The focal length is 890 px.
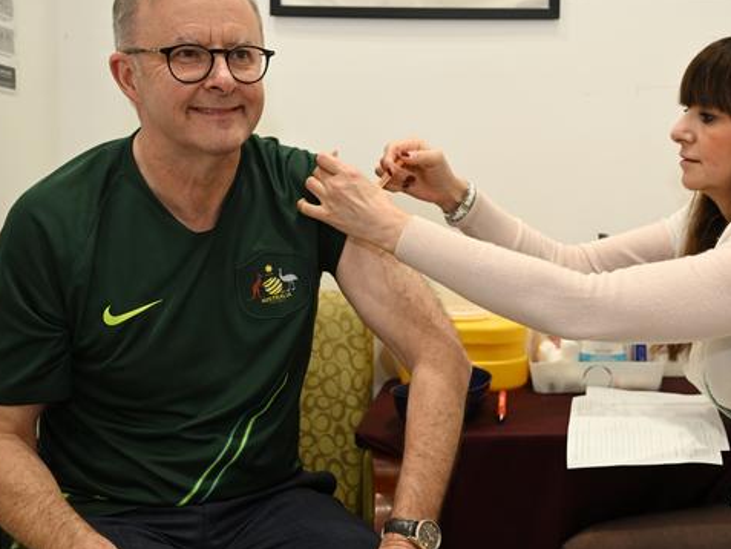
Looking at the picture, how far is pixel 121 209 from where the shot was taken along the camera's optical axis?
56.8 inches

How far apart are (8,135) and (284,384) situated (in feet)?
3.04

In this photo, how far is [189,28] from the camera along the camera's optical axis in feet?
4.59

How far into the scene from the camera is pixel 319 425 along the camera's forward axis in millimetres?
1935

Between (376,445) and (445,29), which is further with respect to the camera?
(445,29)

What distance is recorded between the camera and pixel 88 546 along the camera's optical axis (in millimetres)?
1253

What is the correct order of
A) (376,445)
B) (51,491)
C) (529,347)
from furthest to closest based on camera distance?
(529,347)
(376,445)
(51,491)

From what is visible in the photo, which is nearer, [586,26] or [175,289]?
[175,289]

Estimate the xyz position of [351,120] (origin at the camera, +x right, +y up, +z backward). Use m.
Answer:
(-0.03, 0.38, -2.20)

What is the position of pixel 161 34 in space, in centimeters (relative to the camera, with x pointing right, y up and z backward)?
(-32, 37, -141)

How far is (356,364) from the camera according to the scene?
77.4 inches

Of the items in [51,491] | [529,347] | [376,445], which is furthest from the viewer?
[529,347]

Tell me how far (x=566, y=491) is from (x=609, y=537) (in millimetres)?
162

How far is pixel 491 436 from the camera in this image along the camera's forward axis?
1654 millimetres

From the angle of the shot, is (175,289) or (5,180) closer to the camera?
(175,289)

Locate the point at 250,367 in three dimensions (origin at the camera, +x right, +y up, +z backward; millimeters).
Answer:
(-189, -153, -1483)

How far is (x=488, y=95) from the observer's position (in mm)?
2176

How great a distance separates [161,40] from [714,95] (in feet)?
3.07

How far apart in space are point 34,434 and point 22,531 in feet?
0.59

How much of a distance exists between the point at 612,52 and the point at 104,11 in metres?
1.23

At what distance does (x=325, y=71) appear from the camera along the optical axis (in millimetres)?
2176

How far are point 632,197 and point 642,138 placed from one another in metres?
0.15

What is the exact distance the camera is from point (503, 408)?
1.77m
